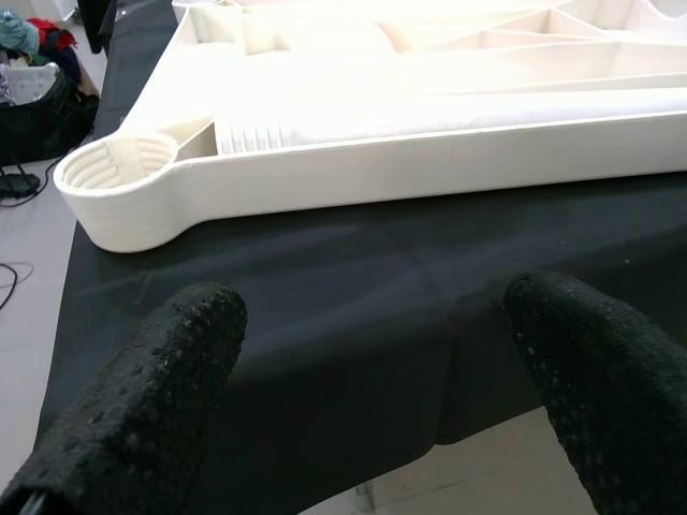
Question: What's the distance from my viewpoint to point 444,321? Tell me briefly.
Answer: Point 444,321 lies at roughly 17.1 cm from the camera.

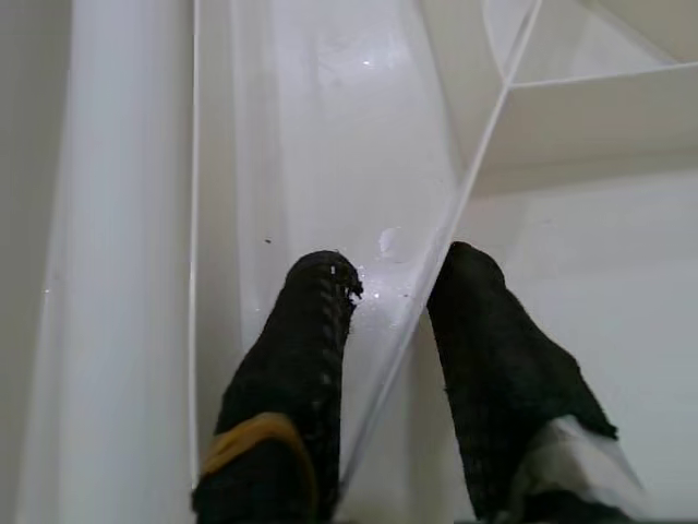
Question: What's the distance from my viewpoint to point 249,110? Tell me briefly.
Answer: Point 249,110 lies at roughly 14.8 cm from the camera.

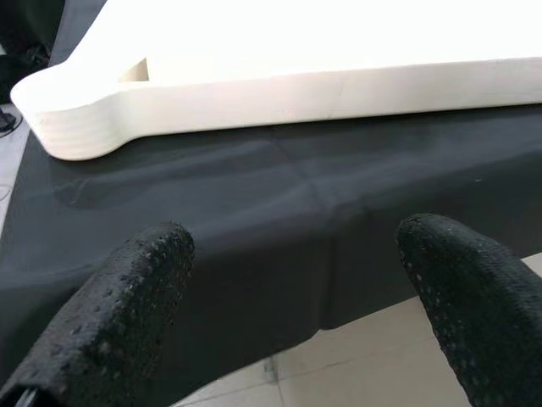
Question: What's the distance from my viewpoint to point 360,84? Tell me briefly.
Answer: Point 360,84 lies at roughly 21.3 cm from the camera.

